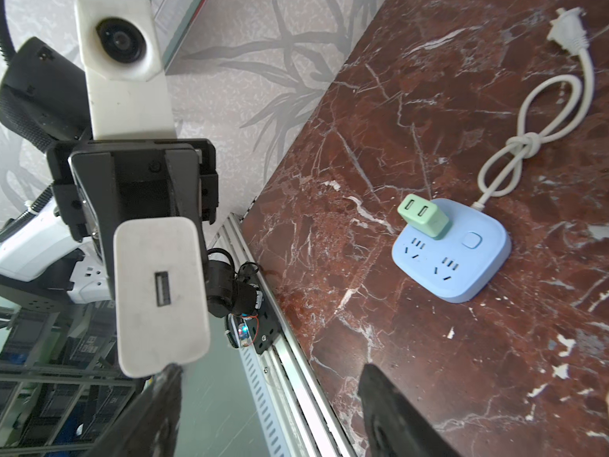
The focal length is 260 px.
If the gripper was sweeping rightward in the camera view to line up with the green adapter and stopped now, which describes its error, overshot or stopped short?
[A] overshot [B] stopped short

[B]

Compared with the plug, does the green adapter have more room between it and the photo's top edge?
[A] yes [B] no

[B]

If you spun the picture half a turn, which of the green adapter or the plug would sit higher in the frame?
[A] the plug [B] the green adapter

[A]

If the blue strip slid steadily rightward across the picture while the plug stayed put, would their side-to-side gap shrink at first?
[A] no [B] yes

[A]

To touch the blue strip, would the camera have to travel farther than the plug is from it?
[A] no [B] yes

[B]

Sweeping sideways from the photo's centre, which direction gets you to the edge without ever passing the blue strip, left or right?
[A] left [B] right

[A]

